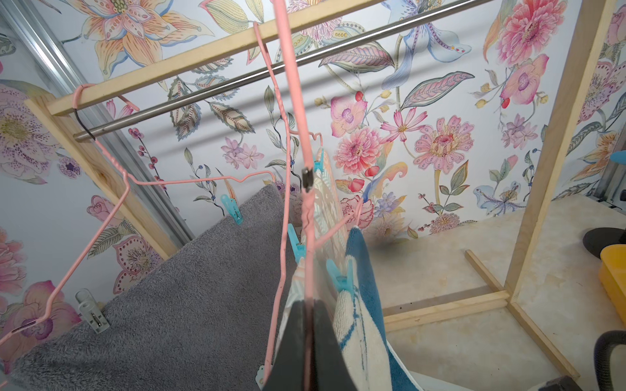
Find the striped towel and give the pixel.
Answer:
(325, 203)

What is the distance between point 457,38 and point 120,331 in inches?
29.33

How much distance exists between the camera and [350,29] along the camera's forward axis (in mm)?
426

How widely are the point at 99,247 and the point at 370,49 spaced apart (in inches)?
24.64

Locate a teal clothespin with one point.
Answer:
(338,275)

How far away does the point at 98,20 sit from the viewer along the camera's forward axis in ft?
1.266

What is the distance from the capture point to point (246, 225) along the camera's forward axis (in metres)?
0.410

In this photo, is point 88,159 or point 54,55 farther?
point 54,55

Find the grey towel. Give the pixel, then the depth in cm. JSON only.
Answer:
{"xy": [170, 305], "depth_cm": 34.0}

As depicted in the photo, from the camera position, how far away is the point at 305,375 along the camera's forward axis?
0.228 ft

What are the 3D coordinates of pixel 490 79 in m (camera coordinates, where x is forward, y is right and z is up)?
(0.489, 0.403, 0.232)

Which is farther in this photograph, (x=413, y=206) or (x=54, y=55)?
(x=413, y=206)

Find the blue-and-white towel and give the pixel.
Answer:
(359, 305)

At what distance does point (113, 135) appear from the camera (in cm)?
45.6

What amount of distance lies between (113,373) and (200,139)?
1.303 feet

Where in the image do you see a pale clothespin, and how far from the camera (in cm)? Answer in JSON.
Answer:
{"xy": [91, 311], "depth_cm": 26.0}

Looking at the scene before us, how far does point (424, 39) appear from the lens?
0.442 m

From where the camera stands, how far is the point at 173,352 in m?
0.355

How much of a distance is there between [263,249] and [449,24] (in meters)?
0.560

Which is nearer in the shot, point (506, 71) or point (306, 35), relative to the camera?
point (306, 35)

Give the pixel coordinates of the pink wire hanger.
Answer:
(297, 111)

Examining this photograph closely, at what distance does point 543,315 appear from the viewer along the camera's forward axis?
0.458 m

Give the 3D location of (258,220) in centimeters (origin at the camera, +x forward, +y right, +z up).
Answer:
(42.0, -9.9, -5.3)
